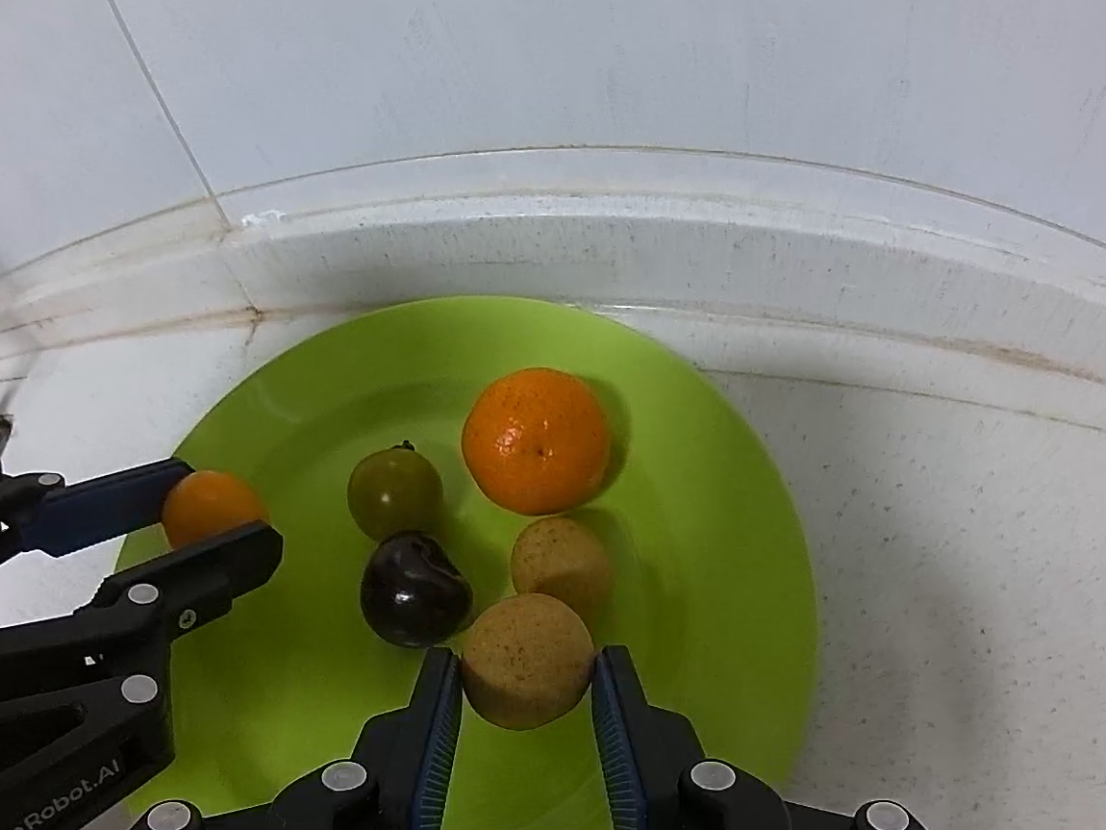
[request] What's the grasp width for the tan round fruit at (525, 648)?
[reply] 2.5 cm
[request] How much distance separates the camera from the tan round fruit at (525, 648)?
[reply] 10.8 cm
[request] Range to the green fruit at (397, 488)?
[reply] 15.9 cm
